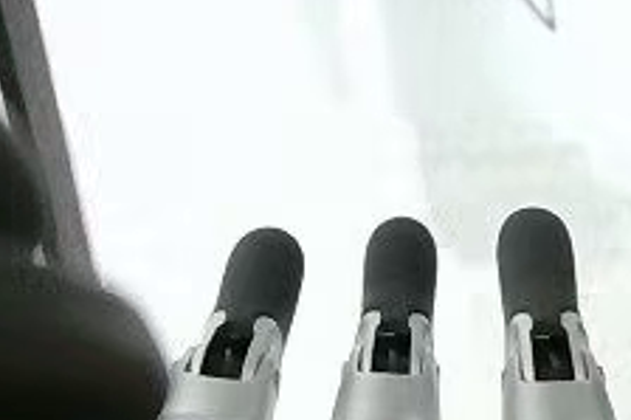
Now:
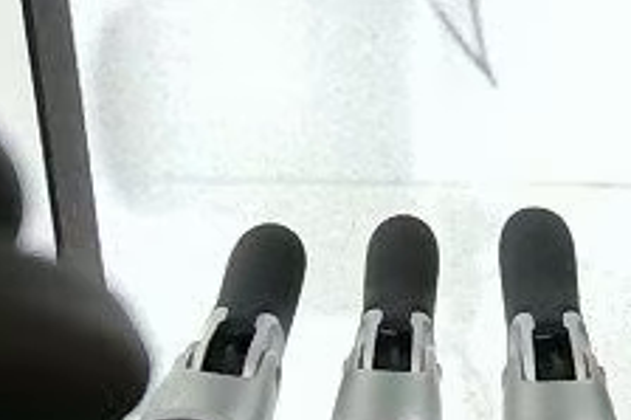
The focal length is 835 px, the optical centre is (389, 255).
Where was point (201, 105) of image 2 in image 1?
[168, 102]
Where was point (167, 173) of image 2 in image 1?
[143, 167]
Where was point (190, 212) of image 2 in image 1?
[167, 202]
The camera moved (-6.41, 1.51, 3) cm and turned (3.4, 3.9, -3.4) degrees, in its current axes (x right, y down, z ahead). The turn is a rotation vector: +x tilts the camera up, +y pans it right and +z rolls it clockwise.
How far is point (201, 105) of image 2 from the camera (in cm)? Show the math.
Same point in image 1: (168, 102)
Lens distortion: small
With the camera's turn undone = (168, 102) rotated by (-3.4, -3.9, 3.4) degrees = (117, 136)
Parallax in x = 117 - 201 = -84 px
Pixels from centre = 117 - 389 = -272 px
Depth = (focal length * move right - pixels from centre * move ahead) / parallax = (835 * (-6.41) - (-272) * 3) / (-84) = (-5352.35 - (-816)) / (-84) = -4536.35 / (-84) = 54.0 cm
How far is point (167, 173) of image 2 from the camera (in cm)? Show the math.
Same point in image 1: (143, 167)
Lens distortion: small
With the camera's turn undone = (143, 167) rotated by (-3.4, -3.9, 3.4) degrees = (86, 199)
Parallax in x = 86 - 167 = -81 px
Pixels from centre = 86 - 389 = -303 px
Depth = (focal length * move right - pixels from centre * move ahead) / parallax = (835 * (-6.41) - (-303) * 3) / (-81) = (-5352.35 - (-909)) / (-81) = -4443.35 / (-81) = 54.9 cm
